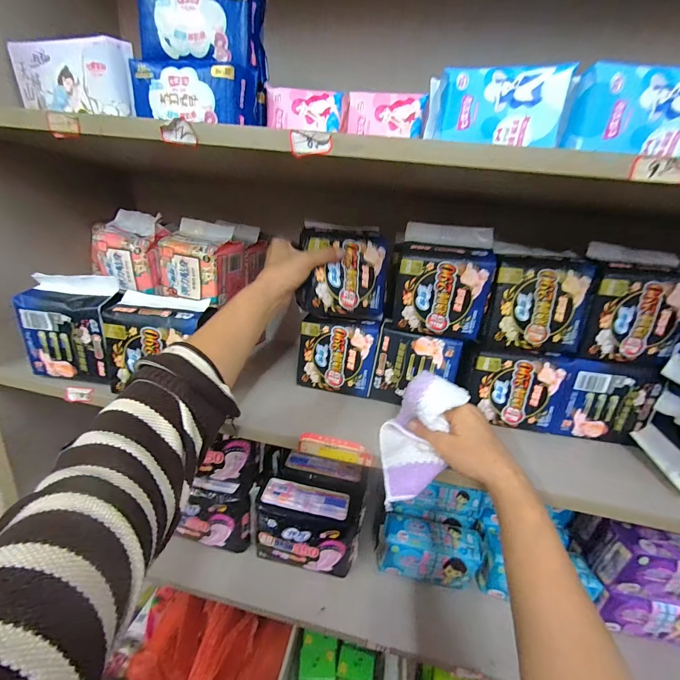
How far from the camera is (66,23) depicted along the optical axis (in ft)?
1.442

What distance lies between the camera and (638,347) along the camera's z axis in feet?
1.285

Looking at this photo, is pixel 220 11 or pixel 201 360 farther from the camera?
pixel 220 11

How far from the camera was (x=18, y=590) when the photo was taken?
0.146 meters

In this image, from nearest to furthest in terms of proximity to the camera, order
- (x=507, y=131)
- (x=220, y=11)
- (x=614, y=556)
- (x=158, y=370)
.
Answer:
(x=158, y=370) < (x=507, y=131) < (x=220, y=11) < (x=614, y=556)

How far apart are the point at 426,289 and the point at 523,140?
0.174 metres

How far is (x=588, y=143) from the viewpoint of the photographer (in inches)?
11.57

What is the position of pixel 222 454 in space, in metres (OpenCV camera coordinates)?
(-0.190, 0.184, 0.512)

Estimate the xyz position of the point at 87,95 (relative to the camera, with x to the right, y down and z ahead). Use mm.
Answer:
(-301, -292, 379)

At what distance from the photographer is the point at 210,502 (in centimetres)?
51.4

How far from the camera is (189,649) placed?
0.567m

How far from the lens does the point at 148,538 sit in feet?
0.684

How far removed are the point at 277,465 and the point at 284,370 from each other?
208 millimetres

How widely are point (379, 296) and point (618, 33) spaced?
88.7 cm

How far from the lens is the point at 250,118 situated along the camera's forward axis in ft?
1.269

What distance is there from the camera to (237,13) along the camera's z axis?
1.168ft

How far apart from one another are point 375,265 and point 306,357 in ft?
0.545

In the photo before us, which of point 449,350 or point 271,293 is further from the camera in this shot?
point 449,350

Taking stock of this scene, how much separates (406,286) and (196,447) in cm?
29.5

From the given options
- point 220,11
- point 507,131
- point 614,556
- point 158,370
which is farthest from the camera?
point 614,556

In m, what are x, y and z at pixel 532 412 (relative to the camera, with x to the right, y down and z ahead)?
(0.260, 0.098, 0.429)

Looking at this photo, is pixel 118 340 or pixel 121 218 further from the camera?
pixel 121 218

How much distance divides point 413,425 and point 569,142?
32.9cm
